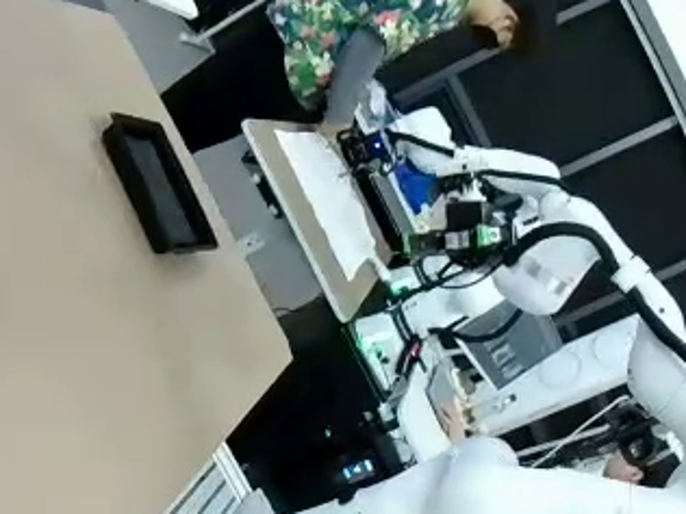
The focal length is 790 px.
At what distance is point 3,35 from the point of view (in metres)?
0.774

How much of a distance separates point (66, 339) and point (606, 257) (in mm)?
720

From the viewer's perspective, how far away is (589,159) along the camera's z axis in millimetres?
4643

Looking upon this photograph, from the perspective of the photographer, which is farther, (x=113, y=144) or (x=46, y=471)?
(x=113, y=144)

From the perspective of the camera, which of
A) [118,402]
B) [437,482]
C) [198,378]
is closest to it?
[118,402]

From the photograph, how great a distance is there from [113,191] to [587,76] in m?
4.227

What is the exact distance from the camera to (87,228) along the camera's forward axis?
0.774m

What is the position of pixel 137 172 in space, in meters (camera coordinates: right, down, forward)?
(-0.239, -0.102, 0.897)

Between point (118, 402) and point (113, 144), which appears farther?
point (113, 144)

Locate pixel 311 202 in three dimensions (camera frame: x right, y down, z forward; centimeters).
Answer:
(-8.8, -15.5, 222.2)

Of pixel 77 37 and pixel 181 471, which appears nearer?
pixel 181 471

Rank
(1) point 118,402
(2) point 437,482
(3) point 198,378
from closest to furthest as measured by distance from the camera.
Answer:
(1) point 118,402, (3) point 198,378, (2) point 437,482

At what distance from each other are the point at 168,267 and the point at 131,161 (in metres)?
0.133

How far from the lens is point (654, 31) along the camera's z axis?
4.274 meters

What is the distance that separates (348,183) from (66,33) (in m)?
1.884

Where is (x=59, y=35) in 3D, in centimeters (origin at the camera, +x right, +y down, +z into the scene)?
(-34.9, -28.2, 91.2)

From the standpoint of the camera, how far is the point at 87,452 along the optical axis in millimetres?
603

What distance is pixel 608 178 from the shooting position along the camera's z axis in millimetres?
4656

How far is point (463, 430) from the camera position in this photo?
8.607 ft

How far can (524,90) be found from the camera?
15.235 feet

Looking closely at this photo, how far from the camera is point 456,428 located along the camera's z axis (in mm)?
2548

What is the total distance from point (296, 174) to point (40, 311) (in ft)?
5.205

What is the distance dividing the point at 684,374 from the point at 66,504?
750mm
